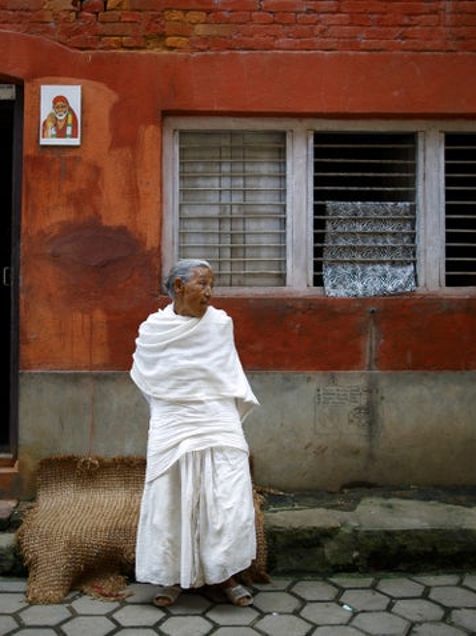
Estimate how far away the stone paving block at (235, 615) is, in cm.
327.1
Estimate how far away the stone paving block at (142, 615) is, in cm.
328.7
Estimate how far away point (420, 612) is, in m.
3.344
